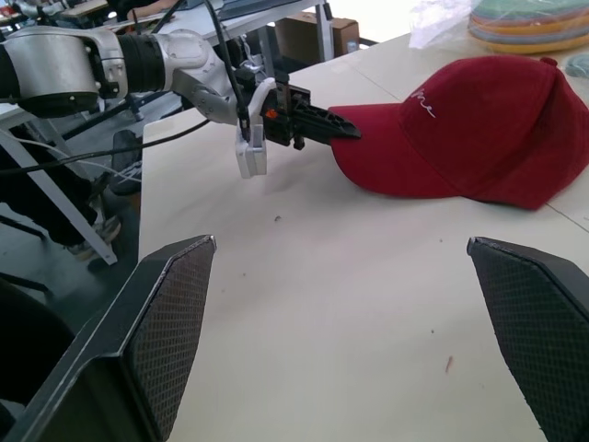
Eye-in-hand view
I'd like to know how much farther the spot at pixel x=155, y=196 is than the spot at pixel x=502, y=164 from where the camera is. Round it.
approximately 14 centimetres
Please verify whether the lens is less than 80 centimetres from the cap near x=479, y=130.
yes
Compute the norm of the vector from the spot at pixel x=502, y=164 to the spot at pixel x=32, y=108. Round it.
approximately 44 centimetres
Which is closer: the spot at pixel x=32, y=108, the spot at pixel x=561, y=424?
the spot at pixel x=561, y=424
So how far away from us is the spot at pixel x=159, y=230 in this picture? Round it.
approximately 43 centimetres
